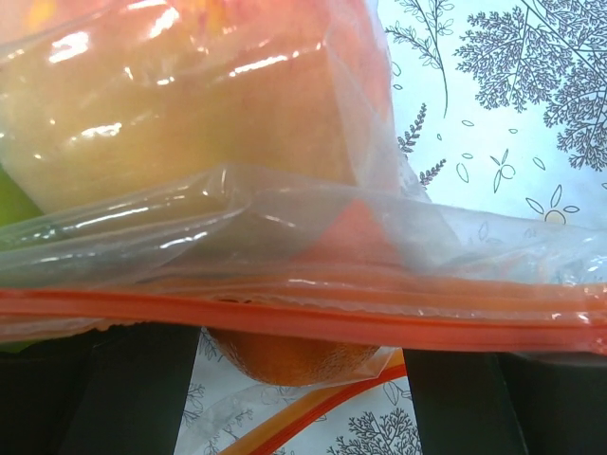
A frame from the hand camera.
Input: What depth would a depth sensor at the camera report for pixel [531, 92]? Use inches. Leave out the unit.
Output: 6.8
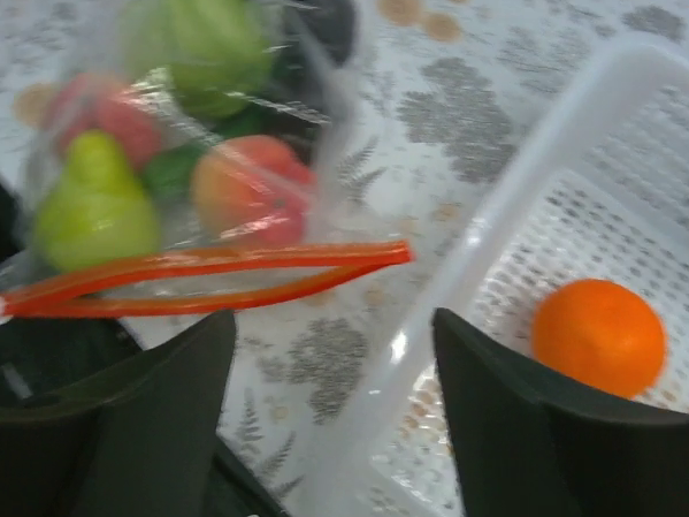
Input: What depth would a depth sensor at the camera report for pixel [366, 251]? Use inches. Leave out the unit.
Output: 9.6
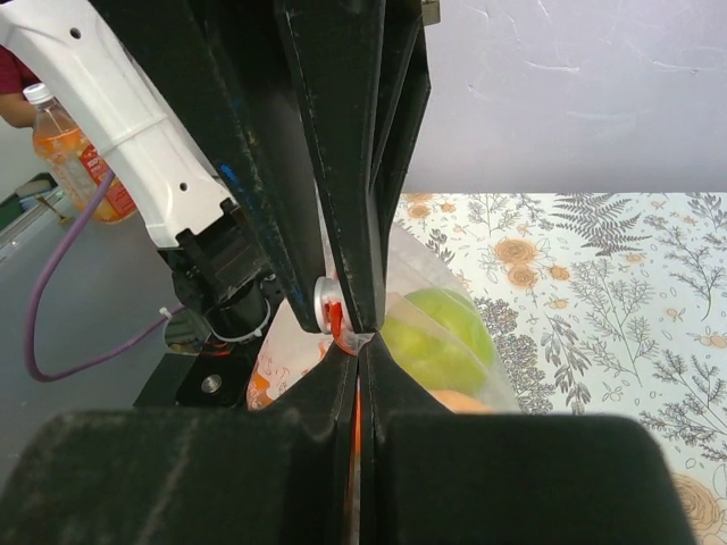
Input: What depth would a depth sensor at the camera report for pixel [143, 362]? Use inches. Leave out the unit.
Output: 18.7
